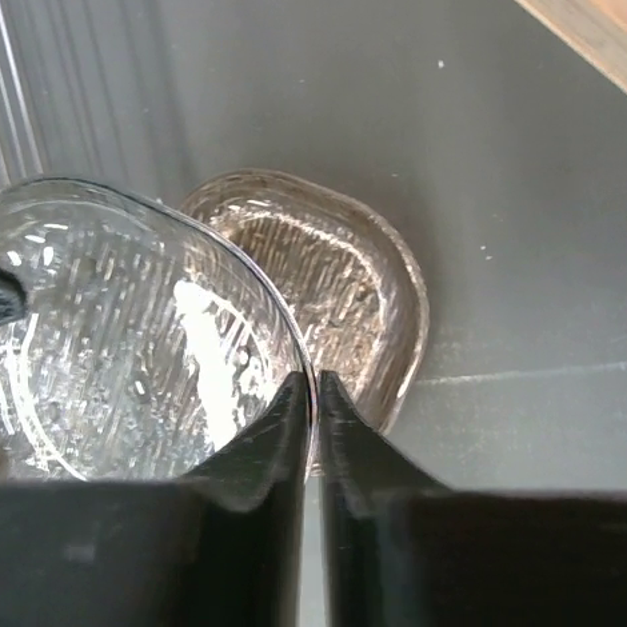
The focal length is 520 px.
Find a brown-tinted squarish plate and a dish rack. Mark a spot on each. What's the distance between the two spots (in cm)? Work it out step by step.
Brown-tinted squarish plate: at (346, 274), depth ≈ 25.0 cm
Dish rack: at (28, 80), depth ≈ 31.7 cm
Offset across the image ≈ 22.9 cm
Depth offset = 31.7 − 25.0 = 6.7 cm
Total distance = √(offset across the image² + depth offset²) = √(22.9² + 6.7²) = 23.9 cm
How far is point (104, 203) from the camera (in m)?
0.177
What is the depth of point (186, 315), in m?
0.171
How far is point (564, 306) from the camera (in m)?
0.229
